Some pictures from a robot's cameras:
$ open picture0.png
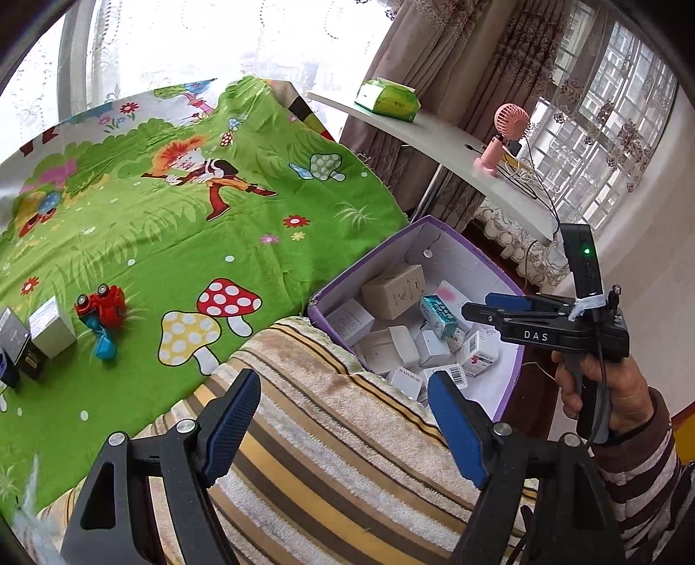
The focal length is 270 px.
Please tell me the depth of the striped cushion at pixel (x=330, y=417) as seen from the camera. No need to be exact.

14 centimetres

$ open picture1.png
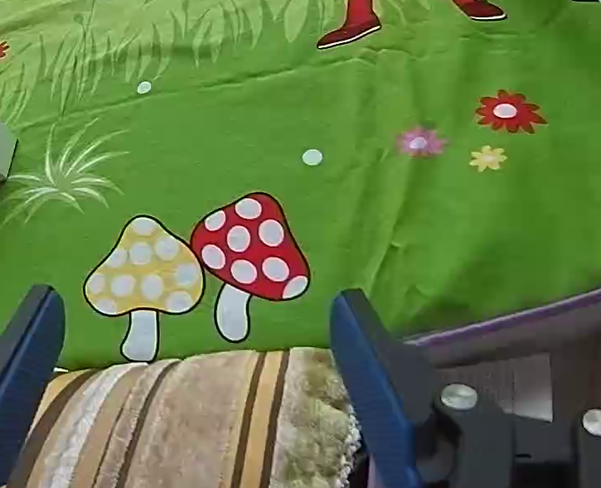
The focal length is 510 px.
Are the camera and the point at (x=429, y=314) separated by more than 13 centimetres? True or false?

true

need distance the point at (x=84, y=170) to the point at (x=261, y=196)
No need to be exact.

11 centimetres

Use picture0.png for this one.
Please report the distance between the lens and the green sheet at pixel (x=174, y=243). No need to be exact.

27 centimetres

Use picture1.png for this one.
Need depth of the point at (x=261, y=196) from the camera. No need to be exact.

25 centimetres

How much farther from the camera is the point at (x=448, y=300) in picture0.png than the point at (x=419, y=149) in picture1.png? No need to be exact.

19 centimetres

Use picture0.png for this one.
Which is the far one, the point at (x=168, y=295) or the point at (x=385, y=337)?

the point at (x=385, y=337)

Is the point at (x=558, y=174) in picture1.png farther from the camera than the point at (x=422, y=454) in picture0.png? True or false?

true

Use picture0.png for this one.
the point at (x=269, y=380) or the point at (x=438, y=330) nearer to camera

the point at (x=269, y=380)

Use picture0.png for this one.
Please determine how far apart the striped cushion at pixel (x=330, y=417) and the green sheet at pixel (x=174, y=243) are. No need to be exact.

27 centimetres

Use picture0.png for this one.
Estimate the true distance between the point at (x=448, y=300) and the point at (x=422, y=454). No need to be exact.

34 centimetres

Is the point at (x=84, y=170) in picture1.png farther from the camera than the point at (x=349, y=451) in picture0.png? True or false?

true

